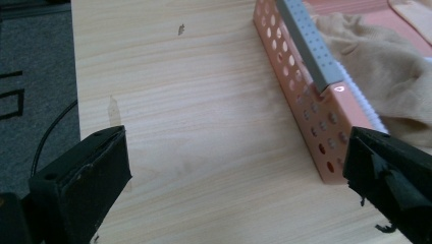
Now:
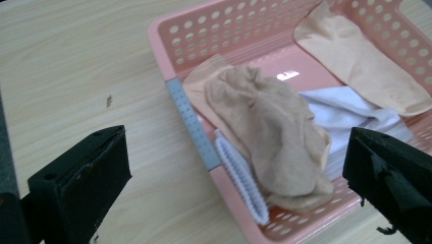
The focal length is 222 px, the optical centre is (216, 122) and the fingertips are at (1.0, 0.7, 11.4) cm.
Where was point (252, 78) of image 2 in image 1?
[351, 24]
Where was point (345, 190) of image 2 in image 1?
out of view
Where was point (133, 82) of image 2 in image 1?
[209, 16]
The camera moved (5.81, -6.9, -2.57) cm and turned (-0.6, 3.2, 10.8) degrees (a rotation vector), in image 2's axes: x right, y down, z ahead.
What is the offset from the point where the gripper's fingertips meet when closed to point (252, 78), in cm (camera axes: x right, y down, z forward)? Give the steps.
Match in image 1: (351, 24)
Lens distortion: small
Corrected for the turn = (351, 24) rotated by (0.6, -3.2, -10.8) degrees = (315, 2)
Disparity in y = 2 - 78 = -76 px
Pixels from centre = 2 - 122 = -120 px
Depth = (focal length * move down - pixels from centre * move ahead) / disparity = (222 * (-6.9) - (-120) * (-2.57)) / (-76) = (-1531.8 - 308.4) / (-76) = -1840.2 / (-76) = 24.2 cm
Right of the camera = (x - centre x) * depth / focal length = (252 - 216) * 24.2 / 222 = 3.9 cm
Down from the camera = (y - centre y) * depth / focal length = (78 - 122) * 24.2 / 222 = -4.8 cm
From the fingertips = (right, down, depth) - fingertips = (3.9, -4.8, 24.2) - (1.0, 0.7, 11.4) = (2.9, -5.5, 12.8) cm
Would closing now pinch that exact spot? no
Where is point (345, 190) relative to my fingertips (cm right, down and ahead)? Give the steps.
Match in image 1: out of view, so can't triangulate
Depth ~ 17.4 cm
Right of the camera ~ 10.3 cm
Down from the camera ~ 5.4 cm
From the fingertips = (right, down, depth) - fingertips = (10.3, 5.4, 17.4) - (1.0, 0.7, 11.4) = (9.3, 4.7, 6.0) cm
Would closing now pinch that exact spot? no
